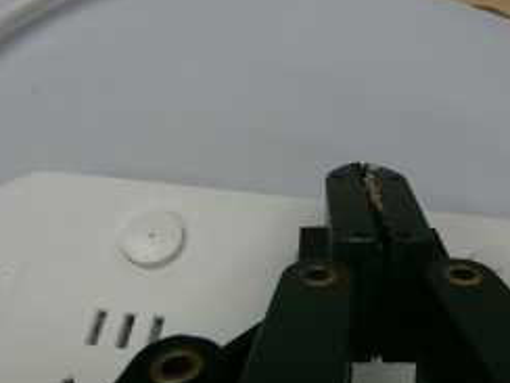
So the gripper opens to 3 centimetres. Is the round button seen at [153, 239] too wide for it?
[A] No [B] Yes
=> A
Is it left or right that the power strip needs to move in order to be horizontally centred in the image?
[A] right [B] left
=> A
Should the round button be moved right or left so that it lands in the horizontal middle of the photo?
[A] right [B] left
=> A
